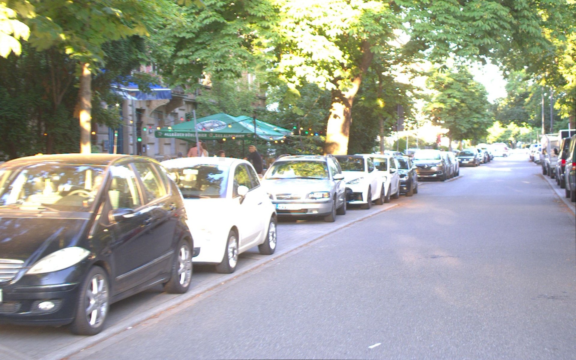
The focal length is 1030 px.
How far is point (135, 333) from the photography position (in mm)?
9137

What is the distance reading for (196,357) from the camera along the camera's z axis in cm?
792

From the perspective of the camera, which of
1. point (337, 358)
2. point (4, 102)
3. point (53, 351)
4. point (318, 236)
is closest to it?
point (337, 358)

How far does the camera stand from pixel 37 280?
8.67m

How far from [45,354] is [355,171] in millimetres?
19693

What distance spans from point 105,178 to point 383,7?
68.6ft

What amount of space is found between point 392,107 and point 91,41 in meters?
33.5

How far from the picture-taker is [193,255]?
11662 mm

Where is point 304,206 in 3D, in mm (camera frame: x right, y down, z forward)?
(392, 635, 21706)

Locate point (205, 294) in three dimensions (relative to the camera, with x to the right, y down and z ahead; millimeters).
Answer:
(-903, 1315, 11536)

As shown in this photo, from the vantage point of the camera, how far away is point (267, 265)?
13919 millimetres

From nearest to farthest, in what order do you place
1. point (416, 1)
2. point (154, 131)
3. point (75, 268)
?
point (75, 268)
point (416, 1)
point (154, 131)

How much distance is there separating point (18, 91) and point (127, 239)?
12.2m

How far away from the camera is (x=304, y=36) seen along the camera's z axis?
1102 inches

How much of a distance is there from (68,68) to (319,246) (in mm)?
7305

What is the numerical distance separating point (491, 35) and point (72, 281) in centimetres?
2358

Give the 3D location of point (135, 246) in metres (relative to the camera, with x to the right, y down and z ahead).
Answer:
(-1.45, 0.67, 9.90)

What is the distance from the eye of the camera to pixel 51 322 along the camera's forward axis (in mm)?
8985

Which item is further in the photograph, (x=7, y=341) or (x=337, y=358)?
(x=7, y=341)

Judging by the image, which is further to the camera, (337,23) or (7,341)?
(337,23)

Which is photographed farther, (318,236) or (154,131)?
(154,131)

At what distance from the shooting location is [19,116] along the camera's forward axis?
816 inches

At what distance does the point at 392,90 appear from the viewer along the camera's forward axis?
46.8m
